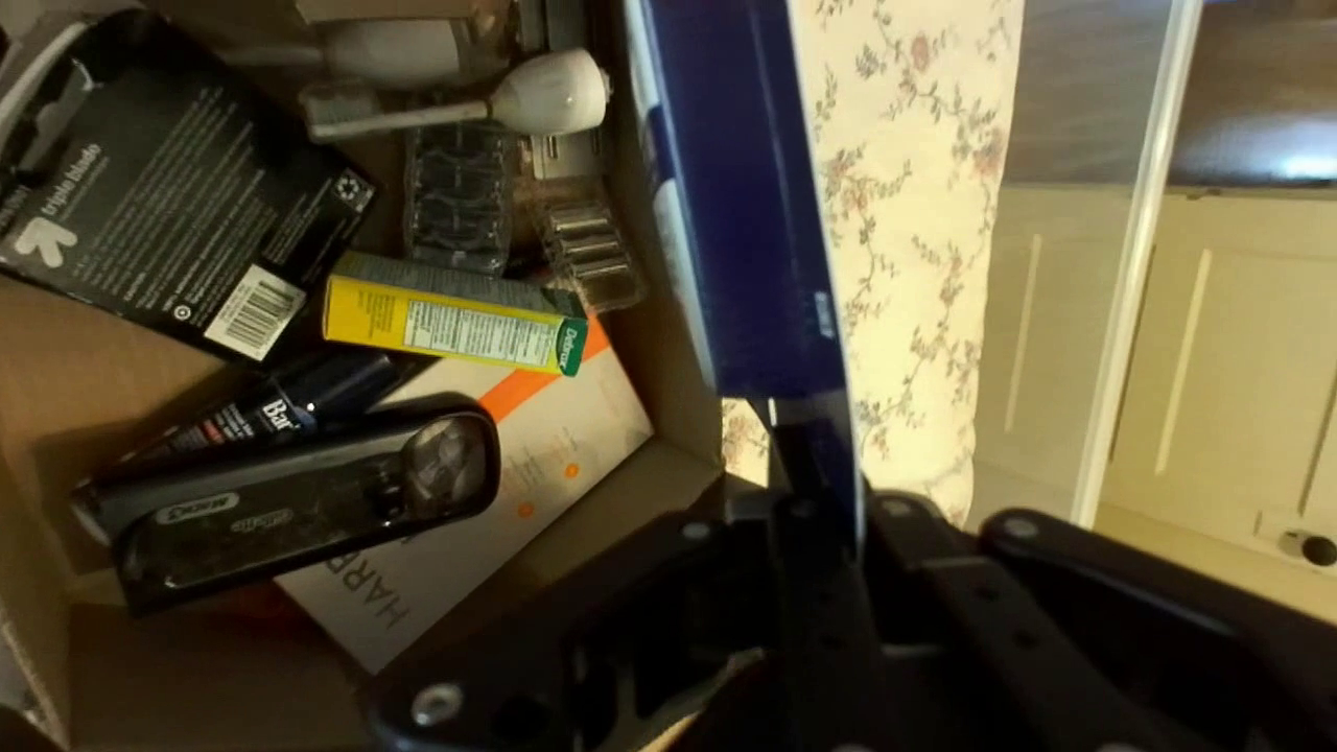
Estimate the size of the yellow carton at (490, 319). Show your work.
Physical size ≈ 10.7 cm
Edge pixels: (327, 294), (587, 335)
Size in the image = sqrt((587 - 327)^2 + (335 - 294)^2) = 263 px
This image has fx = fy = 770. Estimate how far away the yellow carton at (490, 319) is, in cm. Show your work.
Distance from the camera = focal length * physical size / size in the image = 770 * 10.7 / 263 = 31.3 cm
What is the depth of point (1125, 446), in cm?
198.7
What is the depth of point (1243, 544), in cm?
184.7
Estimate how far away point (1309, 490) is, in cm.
172.6
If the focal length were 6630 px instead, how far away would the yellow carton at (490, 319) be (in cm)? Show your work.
Distance from the camera = focal length * physical size / size in the image = 6630 * 10.7 / 263 = 269.7 cm
